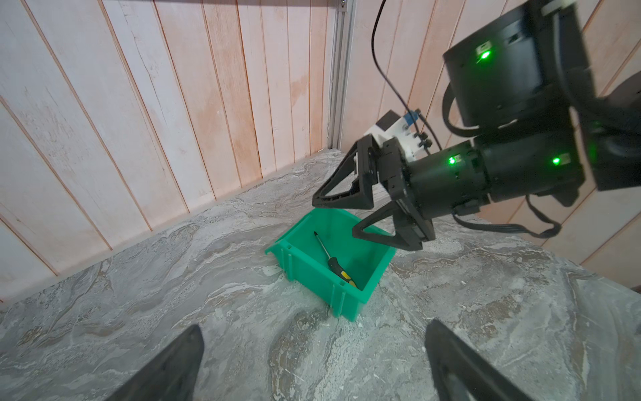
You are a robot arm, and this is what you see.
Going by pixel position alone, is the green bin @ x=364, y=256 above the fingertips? yes
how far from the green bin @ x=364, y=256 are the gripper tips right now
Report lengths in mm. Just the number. 306
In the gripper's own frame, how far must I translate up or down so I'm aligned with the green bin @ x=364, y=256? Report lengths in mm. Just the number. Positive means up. -167
